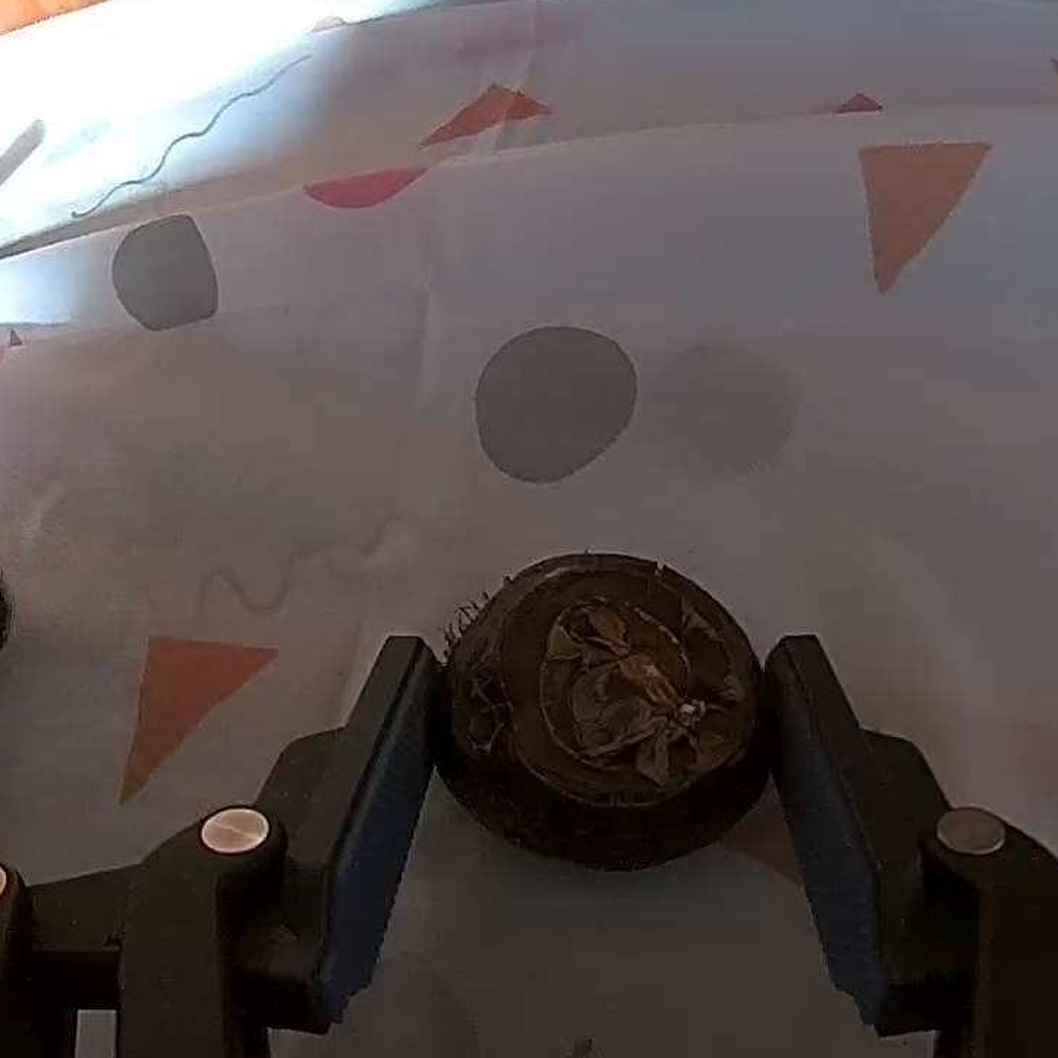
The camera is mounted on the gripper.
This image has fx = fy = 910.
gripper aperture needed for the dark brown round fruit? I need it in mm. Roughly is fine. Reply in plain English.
It measures about 41 millimeters.

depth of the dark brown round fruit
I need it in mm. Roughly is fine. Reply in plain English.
Depth: 103 millimeters.

